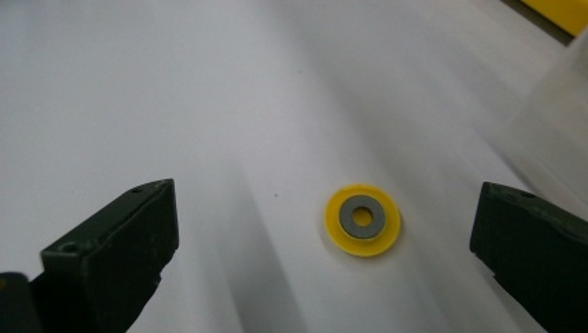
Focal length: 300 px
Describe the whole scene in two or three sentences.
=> A small yellow ring-shaped piece with a grey ring on top sits on a plain pale surface between two dark gripper fingers. A translucent whitish object is partly visible at the right edge, and a bit of something yellow shows in the top right corner.
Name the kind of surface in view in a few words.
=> A plain, pale grey-white surface
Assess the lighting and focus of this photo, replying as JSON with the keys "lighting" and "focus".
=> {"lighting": "soft and rather dim, with faint shadows", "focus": "slightly soft"}
Please verify whether the lens is less than 20 cm from the spot at pixel (365, 242). (yes/no)
=> yes
Does the camera see the point @ (362, 219) at a greater distance than the spot at pixel (172, 199)? (yes/no)
=> yes
What is the true 3D distance from the spot at pixel (158, 314) to the point @ (362, 219) (centimeters)? Leave out the unit.
=> 8.7
